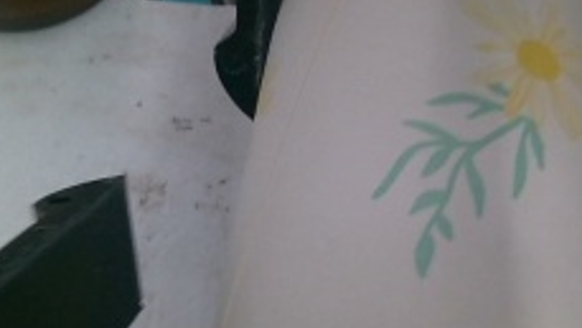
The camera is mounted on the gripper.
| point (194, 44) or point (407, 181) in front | point (407, 181) |
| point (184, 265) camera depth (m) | 0.22 |
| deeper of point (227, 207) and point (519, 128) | point (227, 207) |
